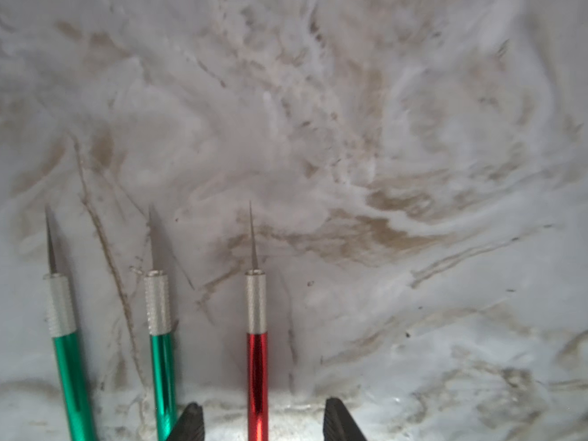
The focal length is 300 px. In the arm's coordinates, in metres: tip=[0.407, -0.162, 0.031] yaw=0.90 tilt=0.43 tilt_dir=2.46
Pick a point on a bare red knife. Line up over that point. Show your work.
Bare red knife: at (256, 363)
Where the gripper would land: (259, 393)
Error right in the image ≈ -0.001 m
Error up in the image ≈ 0.011 m
Image right, in the arm's axes = (cos(yaw), sin(yaw)) = (cos(0.90), sin(0.90)) = (0.622, 0.783)
Image up, in the arm's axes = (-sin(yaw), cos(yaw)) = (-0.783, 0.622)
Move = error right * image right + error up * image up = -0.001 * (0.622, 0.783) + 0.011 * (-0.783, 0.622) = (-0.009, 0.006) m
Target = tip + move = (0.407, -0.162) + (-0.009, 0.006) = (0.398, -0.156) m
Length of the move = sqrt((-0.009)^2 + 0.006^2) = 0.011 m
Already lined up (within 0.02 m)? 0.011 < 0.02, so yes
